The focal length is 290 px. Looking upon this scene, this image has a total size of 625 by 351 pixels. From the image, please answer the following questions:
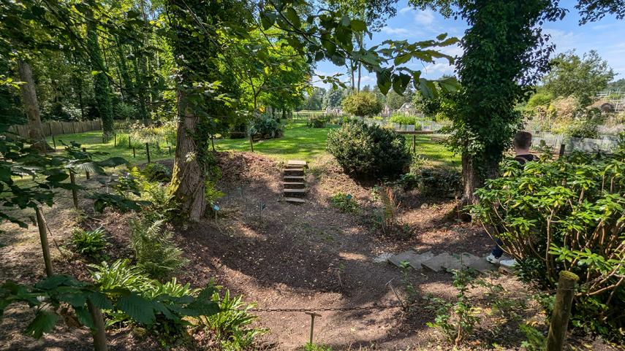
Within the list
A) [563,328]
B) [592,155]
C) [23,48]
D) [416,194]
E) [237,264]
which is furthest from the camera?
[416,194]

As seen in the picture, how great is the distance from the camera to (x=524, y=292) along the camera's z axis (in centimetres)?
346

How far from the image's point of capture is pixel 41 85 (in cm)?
2081

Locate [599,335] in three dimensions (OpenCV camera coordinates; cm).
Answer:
(257, 143, 260)

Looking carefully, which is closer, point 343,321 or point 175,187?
point 343,321

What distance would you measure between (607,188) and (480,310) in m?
1.81

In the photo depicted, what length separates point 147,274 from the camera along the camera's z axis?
4.26 m

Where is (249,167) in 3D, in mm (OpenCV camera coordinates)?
(-2376, -304, 10977)

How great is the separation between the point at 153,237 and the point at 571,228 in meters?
5.13

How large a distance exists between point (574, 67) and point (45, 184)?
48.2 m

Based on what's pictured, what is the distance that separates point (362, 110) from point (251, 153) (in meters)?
18.4

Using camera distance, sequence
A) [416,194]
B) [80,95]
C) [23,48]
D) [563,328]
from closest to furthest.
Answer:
[563,328]
[23,48]
[416,194]
[80,95]

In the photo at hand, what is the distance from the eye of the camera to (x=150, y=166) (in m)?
6.71

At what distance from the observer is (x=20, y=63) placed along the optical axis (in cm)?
1061

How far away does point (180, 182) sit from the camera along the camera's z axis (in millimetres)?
6191

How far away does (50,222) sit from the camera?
5.15 m

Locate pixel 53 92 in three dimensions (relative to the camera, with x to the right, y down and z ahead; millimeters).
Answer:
(-21118, -6801, 23703)

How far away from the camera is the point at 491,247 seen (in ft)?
19.1

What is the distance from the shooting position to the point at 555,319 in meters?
2.12

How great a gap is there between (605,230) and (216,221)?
252 inches

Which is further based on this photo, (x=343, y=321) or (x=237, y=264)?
(x=237, y=264)

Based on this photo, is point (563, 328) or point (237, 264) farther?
point (237, 264)

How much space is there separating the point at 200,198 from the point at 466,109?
6.44 metres
